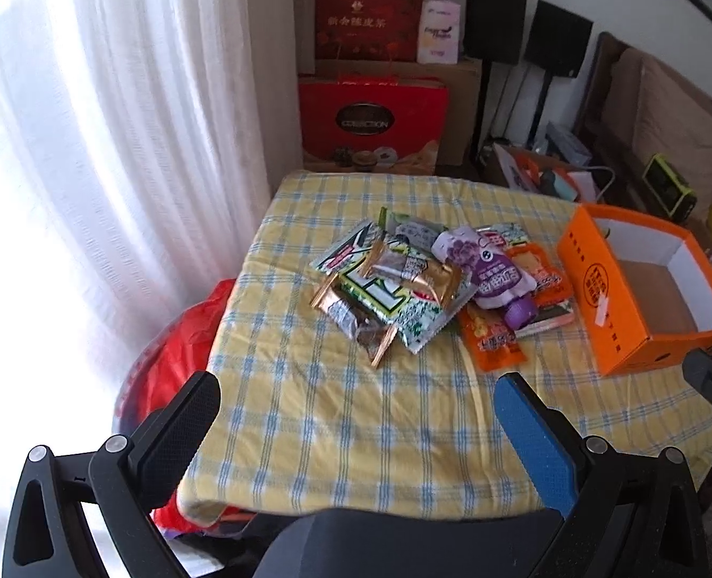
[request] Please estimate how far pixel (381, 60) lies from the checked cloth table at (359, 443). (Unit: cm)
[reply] approximately 69.9 cm
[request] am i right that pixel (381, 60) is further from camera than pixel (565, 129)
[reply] no
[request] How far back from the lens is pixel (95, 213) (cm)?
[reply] approximately 27.1 cm
